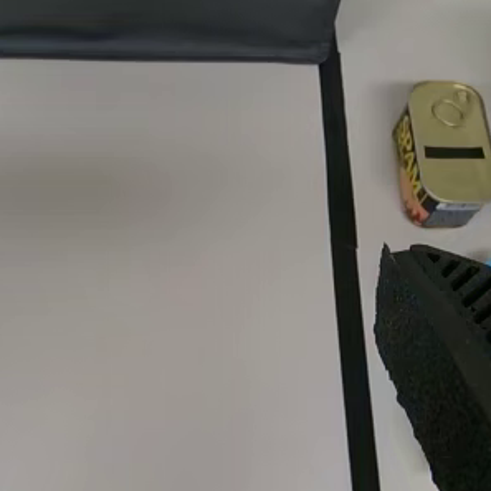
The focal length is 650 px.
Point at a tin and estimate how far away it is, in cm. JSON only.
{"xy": [450, 167], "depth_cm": 45.1}
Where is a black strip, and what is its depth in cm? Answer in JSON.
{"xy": [339, 167], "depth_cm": 50.3}
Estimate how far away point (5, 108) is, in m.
0.520
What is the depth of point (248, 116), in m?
0.522
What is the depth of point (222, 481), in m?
0.406
